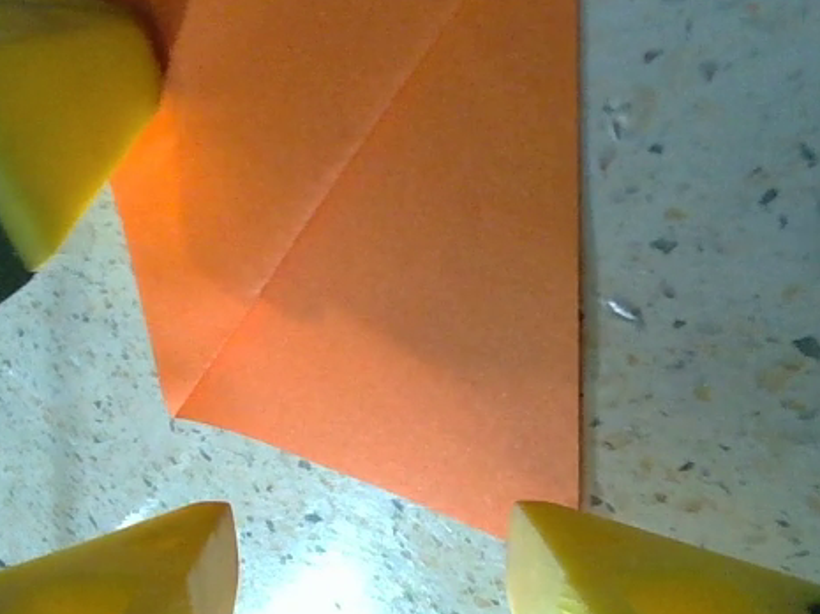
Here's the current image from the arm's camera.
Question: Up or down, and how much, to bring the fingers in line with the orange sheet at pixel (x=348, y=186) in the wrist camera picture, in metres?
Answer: 0.039 metres up

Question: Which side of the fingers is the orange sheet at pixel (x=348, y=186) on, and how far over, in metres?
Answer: 0.003 metres left

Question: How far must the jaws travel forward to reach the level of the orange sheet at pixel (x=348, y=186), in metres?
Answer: 0.031 metres

